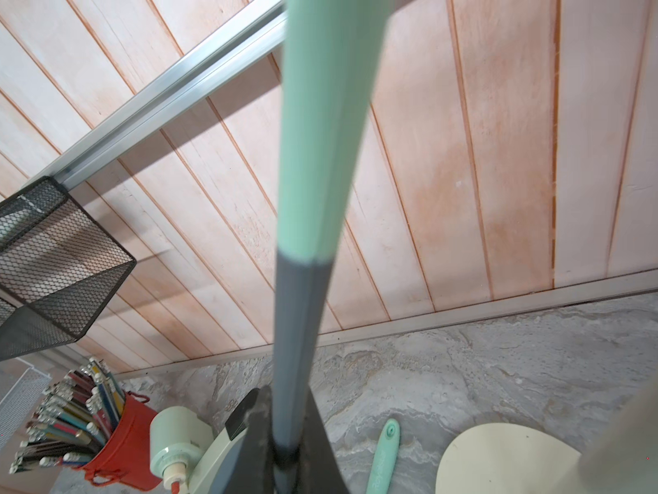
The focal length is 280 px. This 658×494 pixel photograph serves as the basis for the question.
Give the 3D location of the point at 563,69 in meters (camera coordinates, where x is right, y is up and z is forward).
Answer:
(0.184, 0.132, 0.250)

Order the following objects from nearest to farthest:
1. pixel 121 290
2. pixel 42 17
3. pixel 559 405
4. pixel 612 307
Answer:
pixel 42 17
pixel 559 405
pixel 612 307
pixel 121 290

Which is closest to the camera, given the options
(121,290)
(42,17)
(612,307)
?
(42,17)

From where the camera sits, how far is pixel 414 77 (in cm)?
25.7

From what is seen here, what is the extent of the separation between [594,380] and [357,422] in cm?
23.7

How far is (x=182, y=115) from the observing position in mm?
273

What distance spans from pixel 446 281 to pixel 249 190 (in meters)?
0.28

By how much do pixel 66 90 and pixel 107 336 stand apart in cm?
48.0

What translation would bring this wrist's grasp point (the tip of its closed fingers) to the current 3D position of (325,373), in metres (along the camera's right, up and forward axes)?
(0.006, -0.126, 0.321)

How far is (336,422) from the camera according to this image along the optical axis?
36.4 cm

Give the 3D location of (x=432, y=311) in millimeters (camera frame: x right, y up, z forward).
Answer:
(146, -87, 431)

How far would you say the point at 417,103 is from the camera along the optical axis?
270 mm

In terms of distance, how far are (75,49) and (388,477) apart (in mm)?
511

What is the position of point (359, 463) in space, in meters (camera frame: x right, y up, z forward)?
(0.032, -0.230, 0.327)

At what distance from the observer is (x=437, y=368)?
1.194 ft

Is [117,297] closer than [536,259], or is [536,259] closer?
[536,259]

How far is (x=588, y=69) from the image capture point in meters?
0.25

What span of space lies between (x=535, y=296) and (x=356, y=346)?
0.757ft

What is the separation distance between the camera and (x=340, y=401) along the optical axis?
1.250ft

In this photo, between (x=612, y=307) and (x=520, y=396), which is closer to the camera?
(x=520, y=396)

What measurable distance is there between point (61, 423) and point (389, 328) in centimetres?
45.4

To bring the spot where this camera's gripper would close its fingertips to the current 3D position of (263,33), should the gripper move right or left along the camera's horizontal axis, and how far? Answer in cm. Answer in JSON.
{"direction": "left", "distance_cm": 3.6}

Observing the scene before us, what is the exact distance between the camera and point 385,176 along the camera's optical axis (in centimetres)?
31.3

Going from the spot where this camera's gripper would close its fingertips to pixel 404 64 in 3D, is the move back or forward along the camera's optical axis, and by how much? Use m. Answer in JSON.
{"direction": "forward", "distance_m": 0.157}

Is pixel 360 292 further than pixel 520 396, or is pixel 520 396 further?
pixel 360 292

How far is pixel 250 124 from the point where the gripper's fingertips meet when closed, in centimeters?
26.1

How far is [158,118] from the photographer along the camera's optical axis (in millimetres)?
239
